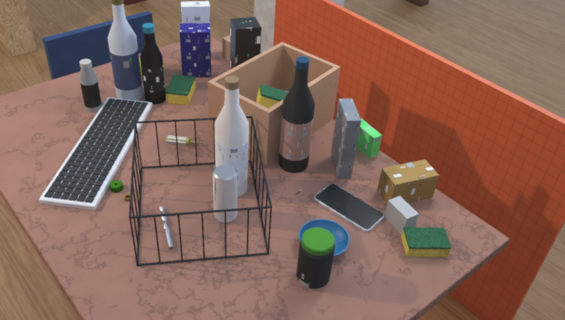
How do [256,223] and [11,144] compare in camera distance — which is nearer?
[256,223]

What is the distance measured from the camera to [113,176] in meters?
1.352

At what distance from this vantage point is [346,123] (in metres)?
1.291

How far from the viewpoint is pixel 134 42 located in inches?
59.69

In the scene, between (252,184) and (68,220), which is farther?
(252,184)

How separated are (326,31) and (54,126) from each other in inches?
37.95

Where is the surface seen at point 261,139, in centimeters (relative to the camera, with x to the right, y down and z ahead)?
(-5.3, -5.1, 137.4)

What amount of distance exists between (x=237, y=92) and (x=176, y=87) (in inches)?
19.35

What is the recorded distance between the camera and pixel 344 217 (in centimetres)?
128.6

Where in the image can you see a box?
[345,138]

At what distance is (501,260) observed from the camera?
1739 millimetres

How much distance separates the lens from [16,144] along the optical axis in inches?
56.33

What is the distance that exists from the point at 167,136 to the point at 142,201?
0.230 metres

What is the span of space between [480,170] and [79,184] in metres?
1.125

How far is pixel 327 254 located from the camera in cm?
107.4

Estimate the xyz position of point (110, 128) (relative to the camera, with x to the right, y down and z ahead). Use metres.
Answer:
(-0.454, -0.082, 1.482)

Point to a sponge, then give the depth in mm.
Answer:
(425, 242), 1208 mm

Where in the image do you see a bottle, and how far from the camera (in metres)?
[232, 134], 1.208 metres

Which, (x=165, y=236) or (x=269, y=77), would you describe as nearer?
(x=165, y=236)

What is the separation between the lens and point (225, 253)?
1.170m
